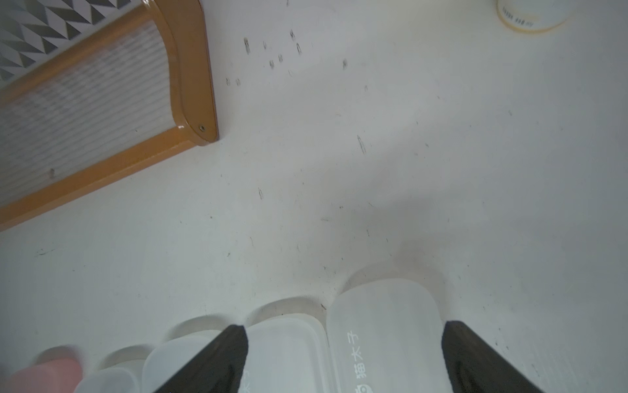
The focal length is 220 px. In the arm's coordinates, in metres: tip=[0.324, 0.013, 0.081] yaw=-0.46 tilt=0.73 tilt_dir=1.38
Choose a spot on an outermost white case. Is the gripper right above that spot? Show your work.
Outermost white case: pixel (383, 323)
Spot straight below the gripper: (356, 301)
Offset right in the picture ≈ 0.018 m
Offset up in the picture ≈ -0.012 m
Picture right, in the arm's axes = (cos(yaw), sin(yaw)) = (cos(-0.46), sin(-0.46)) = (0.896, -0.444)
Picture up, in the arm's axes = (-sin(yaw), cos(yaw)) = (0.444, 0.896)
Move = offset right * picture right + offset up * picture up = 0.018 * (0.896, -0.444) + (-0.012) * (0.444, 0.896) = (0.011, -0.019) m
Target = tip + move = (0.324, 0.013) + (0.011, -0.019) = (0.335, -0.006) m
Distance to move = sqrt(0.011^2 + (-0.019)^2) = 0.022 m
Lined up (within 0.02 m)? 0.022 >= 0.02, so no
